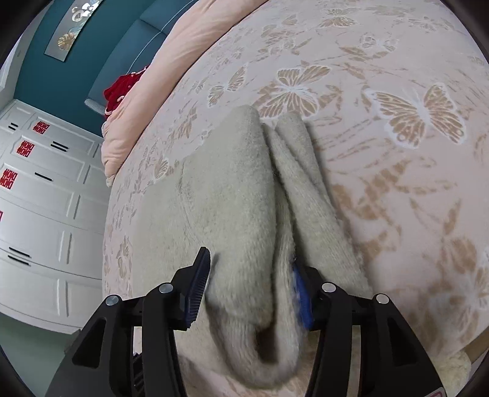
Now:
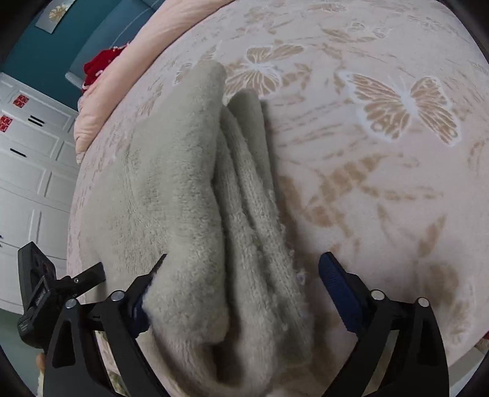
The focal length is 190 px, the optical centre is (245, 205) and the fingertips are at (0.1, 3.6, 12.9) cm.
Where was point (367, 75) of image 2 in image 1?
[387, 92]
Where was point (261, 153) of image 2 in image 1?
[313, 167]
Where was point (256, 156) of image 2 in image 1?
[310, 170]
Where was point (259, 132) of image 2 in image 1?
[308, 150]
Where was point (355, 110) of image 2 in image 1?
[383, 125]
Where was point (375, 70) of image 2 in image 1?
[392, 86]
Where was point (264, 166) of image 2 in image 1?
[318, 178]
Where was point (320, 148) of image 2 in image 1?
[361, 160]
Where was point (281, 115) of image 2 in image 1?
[325, 134]
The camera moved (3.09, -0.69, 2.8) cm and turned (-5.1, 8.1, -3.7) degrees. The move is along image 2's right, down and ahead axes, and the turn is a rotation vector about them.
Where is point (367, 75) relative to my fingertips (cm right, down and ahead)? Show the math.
Same point in image 1: (387, 92)
Lens distortion: too large to triangulate
Depth by eye ≈ 11.3 cm
Right of the camera ≈ 10.9 cm
Down from the camera ≈ -11.7 cm
From the fingertips = (right, down, depth) − fingertips = (10.9, -11.7, 11.3) − (0.1, 3.6, 12.9) = (10.8, -15.3, -1.6) cm
Between the fingers? no
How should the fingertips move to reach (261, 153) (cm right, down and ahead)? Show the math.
Same point in image 1: (313, 167)
Lens distortion: too large to triangulate
Depth by eye ≈ 13.0 cm
Right of the camera = (x − centre x) × depth ÷ focal length = (261 − 245) × 13.0 ÷ 190 = 1.1 cm
Down from the camera = (y − centre y) × depth ÷ focal length = (153 − 205) × 13.0 ÷ 190 = -3.6 cm
From the fingertips = (right, down, depth) − fingertips = (1.1, -3.6, 13.0) − (0.1, 3.6, 12.9) = (1.0, -7.2, 0.1) cm
Between the fingers? no
